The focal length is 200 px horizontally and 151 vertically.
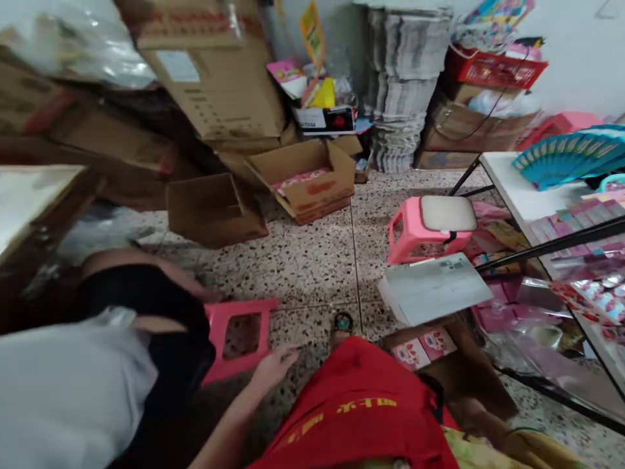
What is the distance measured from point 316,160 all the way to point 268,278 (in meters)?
0.917

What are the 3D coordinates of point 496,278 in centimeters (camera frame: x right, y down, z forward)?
(90.6, 30.3, 80.1)

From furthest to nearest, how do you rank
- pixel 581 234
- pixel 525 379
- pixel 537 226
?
pixel 525 379 > pixel 537 226 > pixel 581 234

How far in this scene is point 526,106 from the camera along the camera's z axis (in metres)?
0.752

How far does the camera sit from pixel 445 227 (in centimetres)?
72.2

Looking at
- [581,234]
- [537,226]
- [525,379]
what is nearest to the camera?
[581,234]

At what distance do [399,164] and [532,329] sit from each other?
154.7 centimetres

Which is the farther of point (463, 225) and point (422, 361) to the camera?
point (422, 361)

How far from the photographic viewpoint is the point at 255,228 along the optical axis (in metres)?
1.404

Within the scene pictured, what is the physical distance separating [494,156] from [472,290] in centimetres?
71.8

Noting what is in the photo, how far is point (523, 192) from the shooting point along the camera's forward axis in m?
0.552

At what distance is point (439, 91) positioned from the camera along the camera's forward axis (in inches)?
36.34

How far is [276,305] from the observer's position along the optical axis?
1190 millimetres

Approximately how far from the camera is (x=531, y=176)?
55.1cm

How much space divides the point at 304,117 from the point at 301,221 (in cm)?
72.6

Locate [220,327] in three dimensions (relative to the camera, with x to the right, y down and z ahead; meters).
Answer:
(-0.284, 0.409, 0.821)

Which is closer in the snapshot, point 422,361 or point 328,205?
point 422,361

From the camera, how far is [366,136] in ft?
4.684

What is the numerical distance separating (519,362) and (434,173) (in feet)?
5.109

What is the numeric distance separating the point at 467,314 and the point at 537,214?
77.4 cm

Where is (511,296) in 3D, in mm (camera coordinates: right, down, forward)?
(974, 420, 771)

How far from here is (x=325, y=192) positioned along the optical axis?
3.704ft
